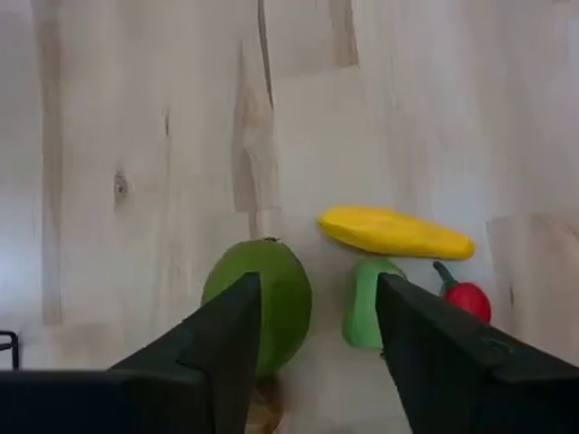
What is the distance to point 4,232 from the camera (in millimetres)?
210

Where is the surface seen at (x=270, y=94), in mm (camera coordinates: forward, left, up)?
(193, 9, 60)

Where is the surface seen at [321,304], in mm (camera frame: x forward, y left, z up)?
(174, -14, -39)

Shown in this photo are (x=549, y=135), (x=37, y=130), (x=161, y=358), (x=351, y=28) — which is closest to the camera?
(x=161, y=358)

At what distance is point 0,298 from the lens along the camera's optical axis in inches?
8.05

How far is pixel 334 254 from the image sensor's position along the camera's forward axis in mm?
176

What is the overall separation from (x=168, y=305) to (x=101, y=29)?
158 mm

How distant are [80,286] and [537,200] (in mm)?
218

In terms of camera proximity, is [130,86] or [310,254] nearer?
[310,254]

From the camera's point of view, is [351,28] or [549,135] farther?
[351,28]

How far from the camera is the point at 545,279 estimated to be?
6.26 inches

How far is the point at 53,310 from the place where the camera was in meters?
0.198

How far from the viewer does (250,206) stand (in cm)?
18.6

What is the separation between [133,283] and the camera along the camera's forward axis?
0.192 meters

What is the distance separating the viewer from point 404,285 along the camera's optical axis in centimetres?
9.7

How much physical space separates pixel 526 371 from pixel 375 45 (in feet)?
0.546

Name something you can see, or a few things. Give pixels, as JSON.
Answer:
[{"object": "small green pepper", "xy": [369, 300]}, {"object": "green fruit", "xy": [268, 299]}]

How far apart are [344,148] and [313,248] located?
49 millimetres
